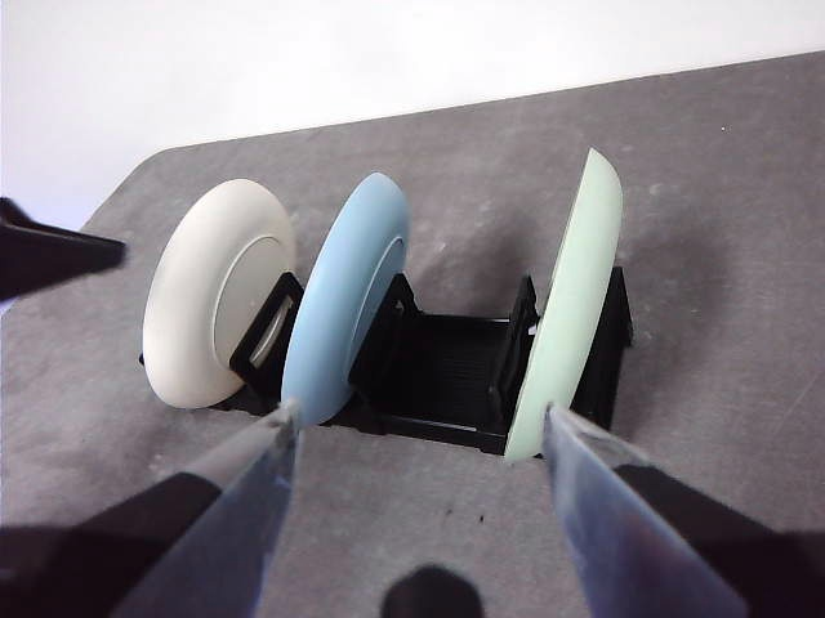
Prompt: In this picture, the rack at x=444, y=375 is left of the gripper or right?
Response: Right

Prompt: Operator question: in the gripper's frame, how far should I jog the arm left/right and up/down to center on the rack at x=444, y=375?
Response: 1.9 centimeters to the right, then 15.6 centimeters down

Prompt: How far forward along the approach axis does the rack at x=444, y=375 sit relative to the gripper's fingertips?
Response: Approx. 31.6 centimeters

